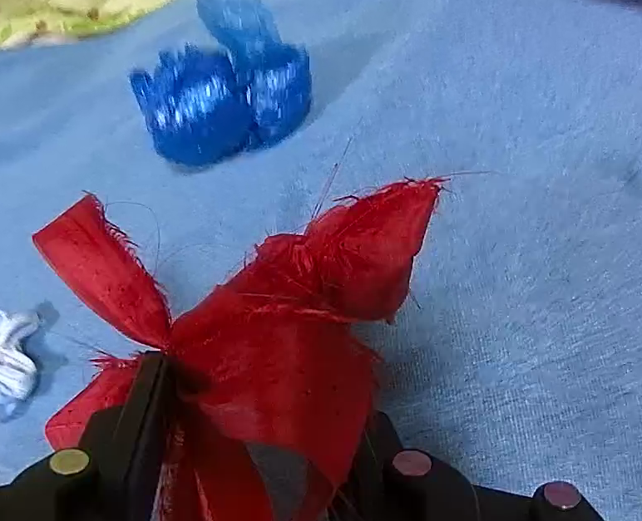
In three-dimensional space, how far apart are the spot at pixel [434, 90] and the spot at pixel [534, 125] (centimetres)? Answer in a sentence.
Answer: Taking depth into account, the spot at pixel [434, 90] and the spot at pixel [534, 125] are 6.0 centimetres apart.
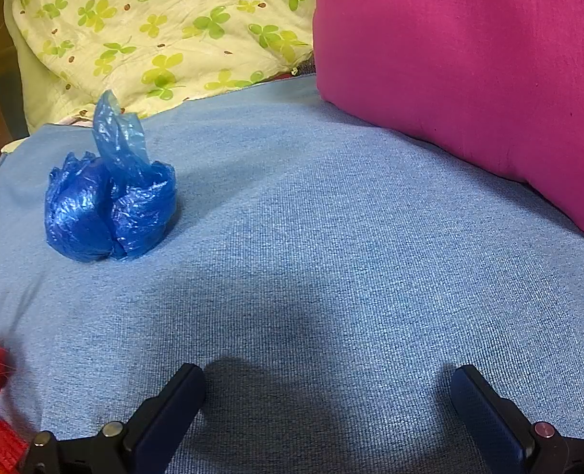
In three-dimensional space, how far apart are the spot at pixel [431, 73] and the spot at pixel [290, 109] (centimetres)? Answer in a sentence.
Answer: Taking depth into account, the spot at pixel [431, 73] and the spot at pixel [290, 109] are 19.2 centimetres apart.
